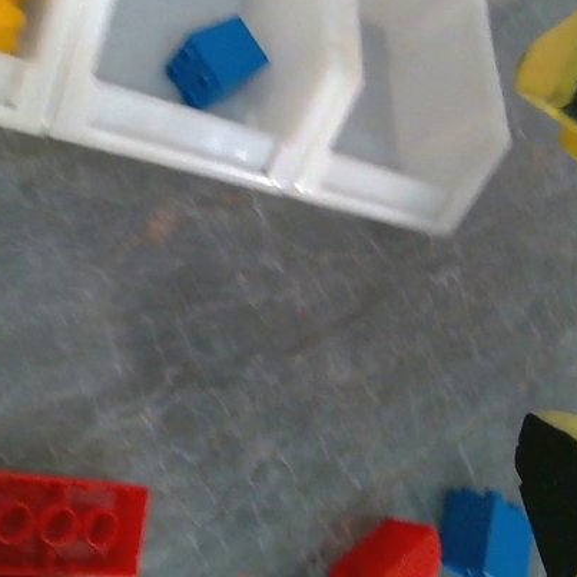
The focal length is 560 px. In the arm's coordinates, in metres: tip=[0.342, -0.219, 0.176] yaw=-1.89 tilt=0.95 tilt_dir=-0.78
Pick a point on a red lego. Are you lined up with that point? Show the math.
Red lego: at (52, 520)
Spot straight below the gripper: (28, 448)
Gap right in the picture ≈ 0.008 m
Gap up in the picture ≈ -0.025 m
Picture right, in the arm's axes = (cos(yaw), sin(yaw)) = (cos(-1.89), sin(-1.89)) = (-0.314, -0.949)
Picture up, in the arm's axes = (-sin(yaw), cos(yaw)) = (0.949, -0.314)
Move = gap right × picture right + gap up × picture up = 0.008 × (-0.314, -0.949) + (-0.025) × (0.949, -0.314) = (-0.026, 0.000) m
Target = tip + move = (0.342, -0.219) + (-0.026, 0.000) = (0.316, -0.219) m
Length of the move = √((-0.026)² + 0.000²) = 0.026 m
Lined up (within 0.02 m)? 0.026 ≥ 0.02, so no
